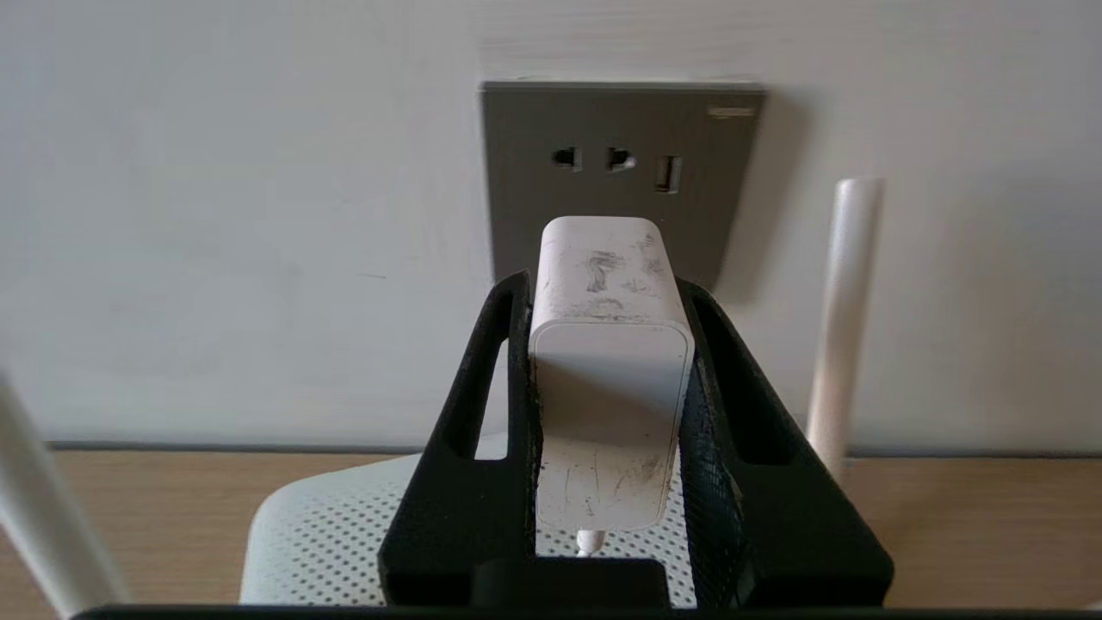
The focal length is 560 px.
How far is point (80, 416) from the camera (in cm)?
29.2
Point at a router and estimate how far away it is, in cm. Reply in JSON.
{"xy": [345, 533], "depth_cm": 24.8}
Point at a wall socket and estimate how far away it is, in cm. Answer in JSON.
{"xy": [621, 173], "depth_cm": 18.8}
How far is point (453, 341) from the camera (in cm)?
25.0
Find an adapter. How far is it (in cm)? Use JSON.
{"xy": [610, 345], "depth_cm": 9.6}
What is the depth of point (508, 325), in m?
0.112
